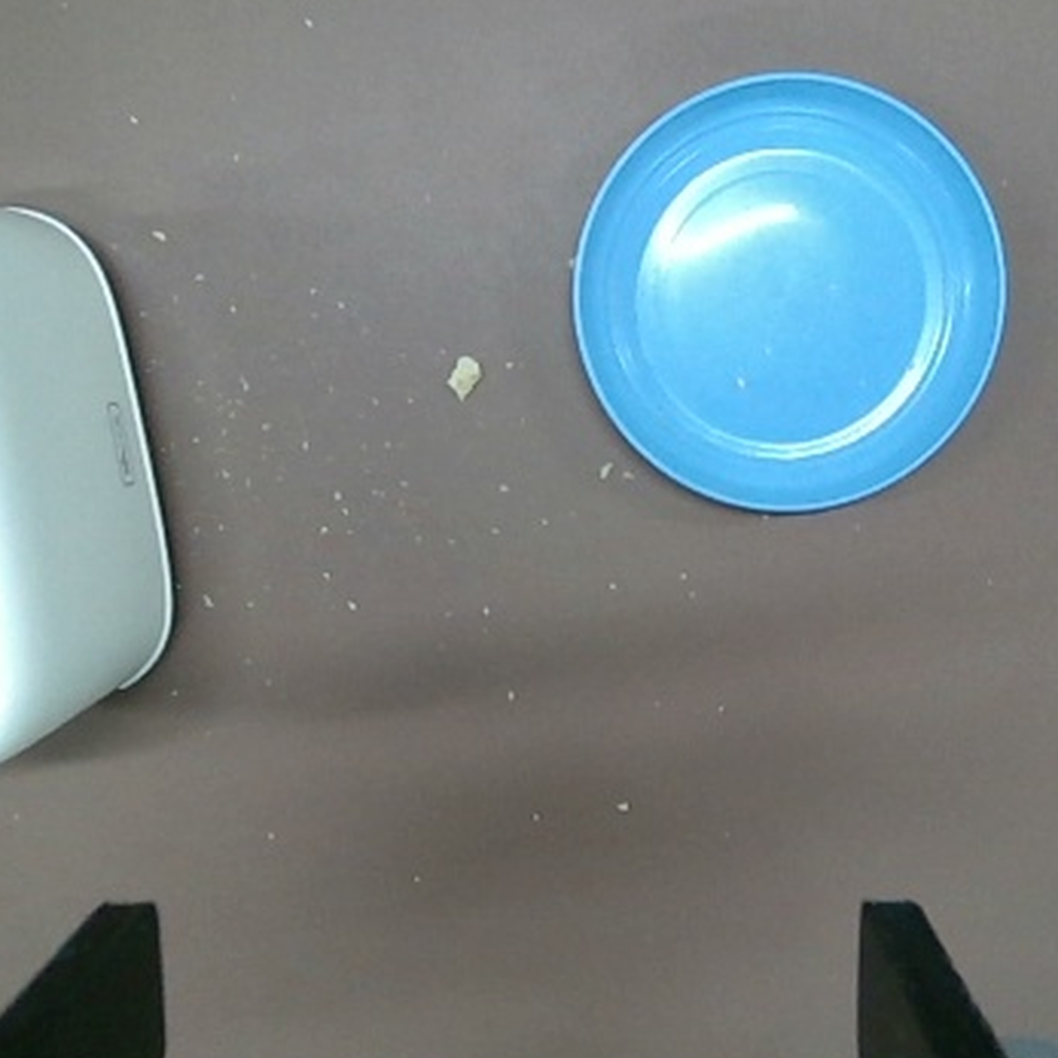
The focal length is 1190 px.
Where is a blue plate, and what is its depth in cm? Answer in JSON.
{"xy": [794, 266], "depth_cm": 55.3}
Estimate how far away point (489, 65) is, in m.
0.551
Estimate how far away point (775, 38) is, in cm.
55.2
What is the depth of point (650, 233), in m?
0.547
